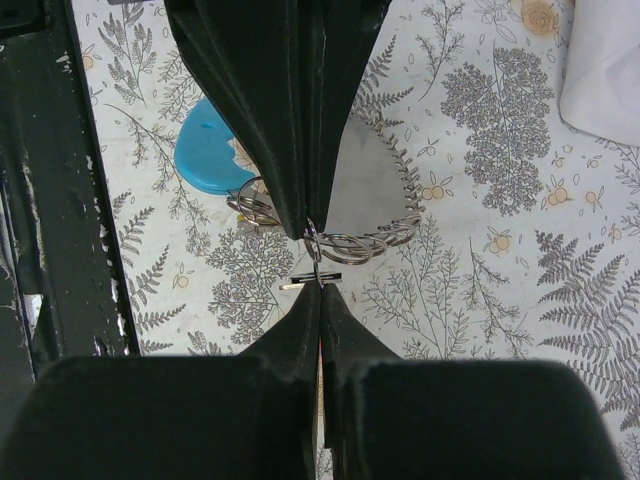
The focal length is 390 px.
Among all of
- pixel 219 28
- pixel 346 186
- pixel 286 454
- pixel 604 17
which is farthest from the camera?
pixel 604 17

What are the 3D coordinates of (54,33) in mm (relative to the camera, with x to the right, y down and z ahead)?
(-193, -152, 278)

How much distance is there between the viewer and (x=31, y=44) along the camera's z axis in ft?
0.906

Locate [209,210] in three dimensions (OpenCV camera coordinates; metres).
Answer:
(-0.080, -0.024, 0.275)

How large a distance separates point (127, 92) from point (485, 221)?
0.276 metres

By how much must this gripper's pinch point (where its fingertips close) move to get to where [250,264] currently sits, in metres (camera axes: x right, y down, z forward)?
(-0.050, -0.005, 0.124)

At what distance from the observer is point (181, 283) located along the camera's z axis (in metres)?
0.270

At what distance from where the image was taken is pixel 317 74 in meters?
0.096

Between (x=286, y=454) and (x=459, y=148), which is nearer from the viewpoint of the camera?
(x=286, y=454)

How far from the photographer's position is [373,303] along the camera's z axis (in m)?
0.277

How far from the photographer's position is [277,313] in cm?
27.2

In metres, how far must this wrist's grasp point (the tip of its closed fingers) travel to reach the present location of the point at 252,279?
0.133

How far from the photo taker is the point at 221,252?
0.896 feet

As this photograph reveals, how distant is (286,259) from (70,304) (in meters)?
0.150

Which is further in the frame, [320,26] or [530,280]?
[530,280]

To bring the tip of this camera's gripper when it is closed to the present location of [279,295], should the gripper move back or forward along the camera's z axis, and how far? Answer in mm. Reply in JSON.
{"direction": "forward", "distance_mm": 124}

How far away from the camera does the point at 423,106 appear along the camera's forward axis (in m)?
0.291

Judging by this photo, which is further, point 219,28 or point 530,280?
point 530,280

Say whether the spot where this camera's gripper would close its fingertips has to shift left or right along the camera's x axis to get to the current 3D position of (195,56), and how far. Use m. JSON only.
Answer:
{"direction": "left", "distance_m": 0.041}

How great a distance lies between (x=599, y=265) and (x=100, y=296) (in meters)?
0.360

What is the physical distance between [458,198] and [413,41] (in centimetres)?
12.5

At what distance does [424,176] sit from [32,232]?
278 millimetres

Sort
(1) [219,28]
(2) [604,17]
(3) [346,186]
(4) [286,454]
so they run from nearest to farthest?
(4) [286,454] < (1) [219,28] < (3) [346,186] < (2) [604,17]

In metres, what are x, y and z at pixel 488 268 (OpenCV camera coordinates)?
(0.120, 0.017, 0.284)

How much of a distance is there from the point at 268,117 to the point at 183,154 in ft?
0.281

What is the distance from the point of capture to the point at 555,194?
0.292 meters

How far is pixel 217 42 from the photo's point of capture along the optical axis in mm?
81
